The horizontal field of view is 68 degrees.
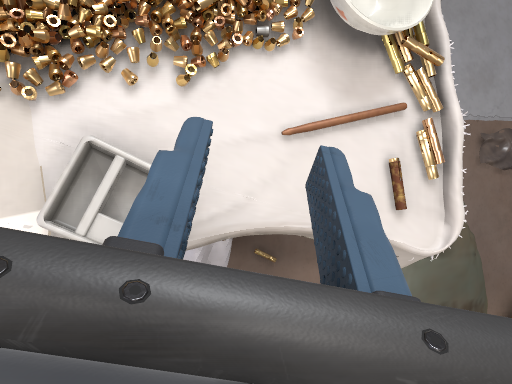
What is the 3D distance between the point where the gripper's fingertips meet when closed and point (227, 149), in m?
0.195

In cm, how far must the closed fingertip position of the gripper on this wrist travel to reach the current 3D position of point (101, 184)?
17.5

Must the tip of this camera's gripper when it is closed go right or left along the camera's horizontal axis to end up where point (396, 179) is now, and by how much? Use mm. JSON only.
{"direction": "right", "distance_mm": 141}

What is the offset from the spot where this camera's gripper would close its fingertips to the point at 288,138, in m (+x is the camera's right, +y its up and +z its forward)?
(0.029, 0.036, 0.212)

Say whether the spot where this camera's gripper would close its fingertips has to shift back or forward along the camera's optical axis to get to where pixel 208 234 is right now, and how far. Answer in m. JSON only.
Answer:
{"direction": "forward", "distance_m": 0.180}

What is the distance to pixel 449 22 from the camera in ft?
3.410

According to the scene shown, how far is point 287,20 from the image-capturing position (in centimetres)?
37.6

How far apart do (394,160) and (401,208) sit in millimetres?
50

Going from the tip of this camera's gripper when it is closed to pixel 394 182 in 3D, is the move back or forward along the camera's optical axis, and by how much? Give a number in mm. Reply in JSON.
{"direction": "forward", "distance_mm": 237}

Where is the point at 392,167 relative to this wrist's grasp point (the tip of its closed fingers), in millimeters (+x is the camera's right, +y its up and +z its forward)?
(138, 10, 237)

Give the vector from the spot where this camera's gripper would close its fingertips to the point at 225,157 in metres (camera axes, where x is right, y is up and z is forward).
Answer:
(-0.030, 0.016, 0.191)

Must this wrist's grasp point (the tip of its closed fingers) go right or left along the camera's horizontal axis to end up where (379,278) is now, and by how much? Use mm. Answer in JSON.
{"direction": "right", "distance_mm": 28}

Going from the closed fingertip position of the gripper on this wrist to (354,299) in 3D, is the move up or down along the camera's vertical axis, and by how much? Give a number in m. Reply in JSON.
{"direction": "down", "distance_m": 0.034}

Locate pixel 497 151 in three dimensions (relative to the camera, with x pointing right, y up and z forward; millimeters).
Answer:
(673, 113, 1055)

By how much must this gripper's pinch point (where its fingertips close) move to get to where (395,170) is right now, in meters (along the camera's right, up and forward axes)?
(0.140, 0.007, 0.236)

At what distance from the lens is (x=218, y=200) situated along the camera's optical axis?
0.338 m

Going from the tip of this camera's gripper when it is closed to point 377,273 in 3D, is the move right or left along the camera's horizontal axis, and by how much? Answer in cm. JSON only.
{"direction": "right", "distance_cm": 2.8}

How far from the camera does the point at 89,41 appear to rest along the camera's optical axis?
0.306m
